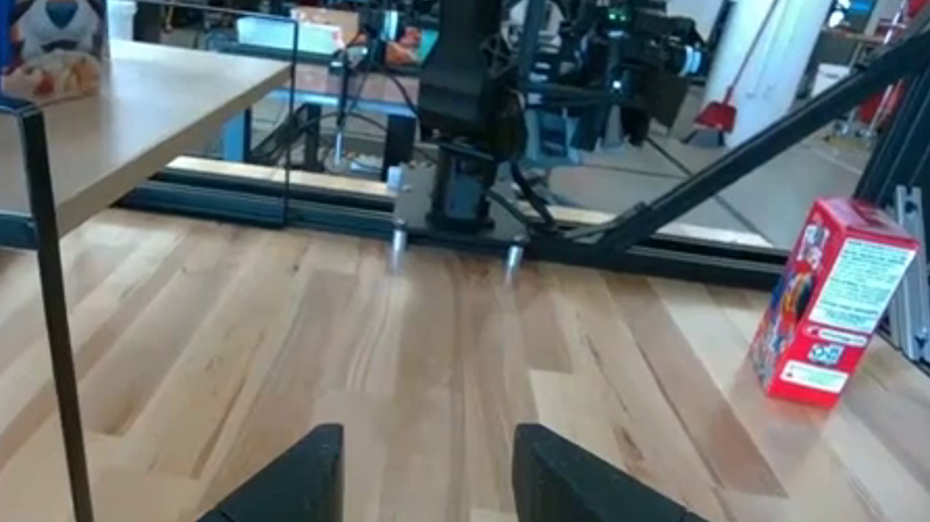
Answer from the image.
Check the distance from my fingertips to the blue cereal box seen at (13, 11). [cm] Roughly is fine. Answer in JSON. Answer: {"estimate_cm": 32}
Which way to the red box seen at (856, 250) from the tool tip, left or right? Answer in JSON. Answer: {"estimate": "right"}
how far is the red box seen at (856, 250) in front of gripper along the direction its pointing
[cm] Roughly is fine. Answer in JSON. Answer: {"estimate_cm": 30}
